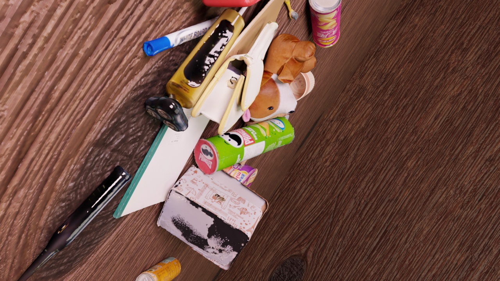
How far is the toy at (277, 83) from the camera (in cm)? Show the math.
Opposite edges: (290, 34), (255, 123)
Actual size parallel to the image plane ≈ 19.7 cm
Size in pixels = √((290 − 255)² + (123 − 34)²) = 96 px
Focal length ≈ 360 px
Depth = focal length × actual size / size in pixels = 360 × 19.7 / 96 = 73.9 cm
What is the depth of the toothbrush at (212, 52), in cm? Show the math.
Opposite edges: (243, 18), (175, 99)
Actual size parallel to the image plane ≈ 14.9 cm
Size in pixels = √((243 − 175)² + (99 − 18)²) = 106 px
Depth = focal length × actual size / size in pixels = 360 × 14.9 / 106 = 50.6 cm
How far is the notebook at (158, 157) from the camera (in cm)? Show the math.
Opposite edges: (190, 108), (132, 212)
Actual size parallel to the image plane ≈ 20.2 cm
Size in pixels = √((190 − 132)² + (212 − 108)²) = 119 px
Depth = focal length × actual size / size in pixels = 360 × 20.2 / 119 = 61.1 cm
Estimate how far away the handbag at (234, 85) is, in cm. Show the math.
Opposite edges: (277, 23), (212, 120)
Actual size parallel to the image plane ≈ 18.2 cm
Size in pixels = √((277 − 212)² + (120 − 23)²) = 117 px
Depth = focal length × actual size / size in pixels = 360 × 18.2 / 117 = 56.0 cm
